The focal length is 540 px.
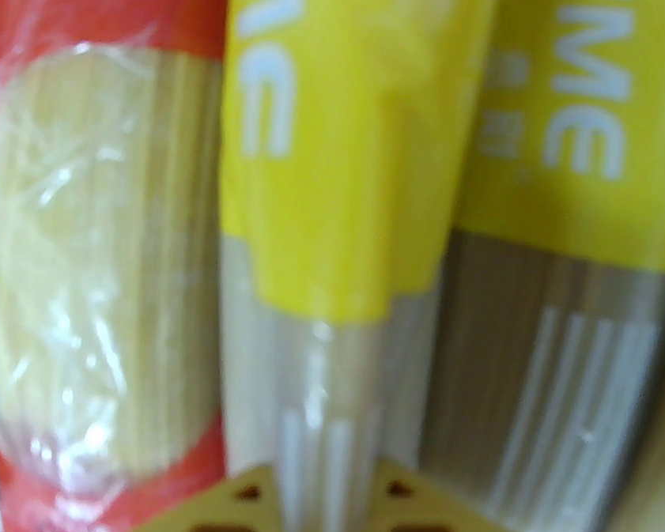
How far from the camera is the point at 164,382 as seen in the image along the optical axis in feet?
0.389

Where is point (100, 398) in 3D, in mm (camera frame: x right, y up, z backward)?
(-56, -32, -116)

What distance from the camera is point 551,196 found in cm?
9.2

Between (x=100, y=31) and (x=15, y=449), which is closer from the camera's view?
(x=100, y=31)

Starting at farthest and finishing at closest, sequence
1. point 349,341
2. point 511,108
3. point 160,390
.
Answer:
point 160,390 > point 511,108 > point 349,341

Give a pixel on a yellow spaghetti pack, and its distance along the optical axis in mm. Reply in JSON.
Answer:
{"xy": [344, 130], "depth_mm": 55}

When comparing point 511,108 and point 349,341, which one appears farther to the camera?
point 511,108

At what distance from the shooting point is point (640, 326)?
0.089m

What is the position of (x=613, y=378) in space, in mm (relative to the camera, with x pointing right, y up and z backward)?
(56, -23, -92)

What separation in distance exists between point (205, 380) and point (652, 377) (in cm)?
10.3

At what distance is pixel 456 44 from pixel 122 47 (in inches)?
3.00

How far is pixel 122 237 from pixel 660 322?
0.371 ft

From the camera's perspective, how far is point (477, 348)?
0.105 meters

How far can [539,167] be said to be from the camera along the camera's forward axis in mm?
92

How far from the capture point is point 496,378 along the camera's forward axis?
10.3cm

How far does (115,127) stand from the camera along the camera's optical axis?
104mm

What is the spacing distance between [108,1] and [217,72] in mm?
31

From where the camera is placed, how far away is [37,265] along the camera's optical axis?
0.112 m
